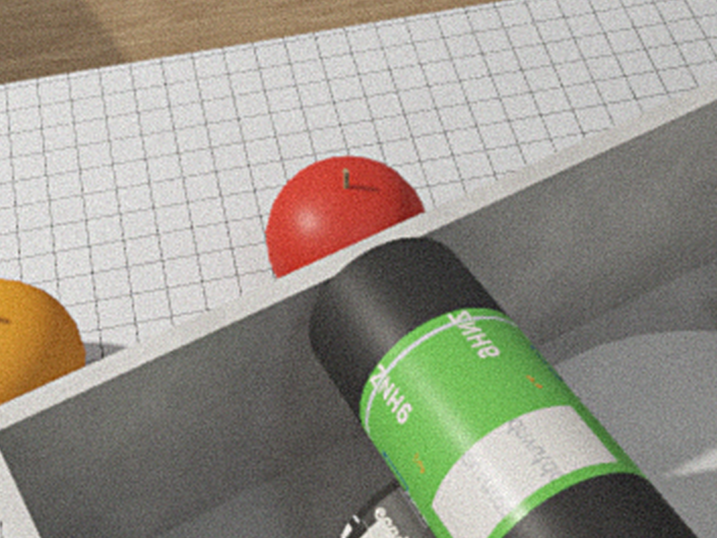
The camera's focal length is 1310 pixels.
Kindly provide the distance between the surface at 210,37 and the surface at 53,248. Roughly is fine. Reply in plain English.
The estimated distance from the surface at 53,248 to the surface at 210,37 is 150 cm.
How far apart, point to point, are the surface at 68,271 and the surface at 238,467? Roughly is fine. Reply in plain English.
From the surface at 68,271 to the surface at 238,467 it is 15 cm.
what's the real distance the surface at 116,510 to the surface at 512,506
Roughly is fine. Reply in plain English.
The distance from the surface at 116,510 to the surface at 512,506 is 19 cm.
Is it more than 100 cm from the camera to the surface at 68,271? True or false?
False
